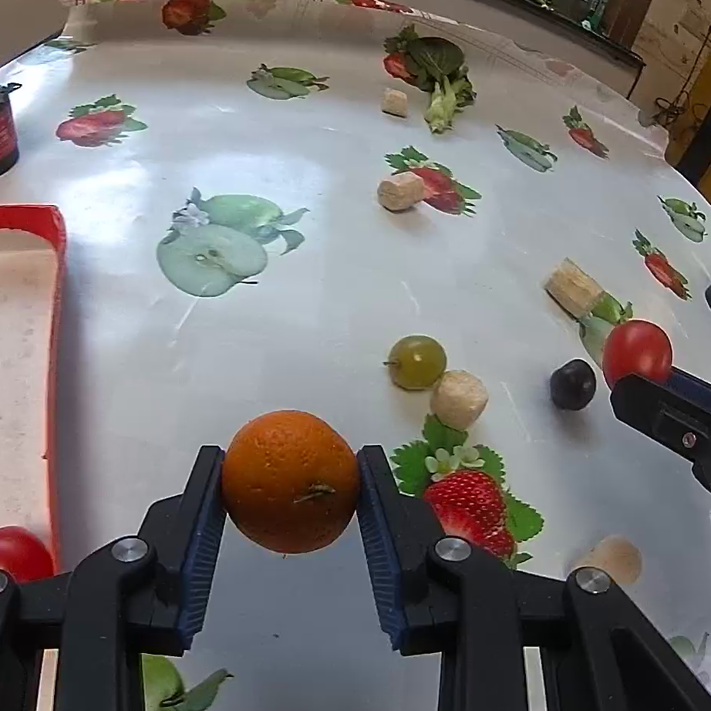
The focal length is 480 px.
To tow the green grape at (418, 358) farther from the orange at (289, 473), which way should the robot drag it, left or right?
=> Right
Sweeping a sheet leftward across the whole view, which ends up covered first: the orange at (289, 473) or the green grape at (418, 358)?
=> The green grape
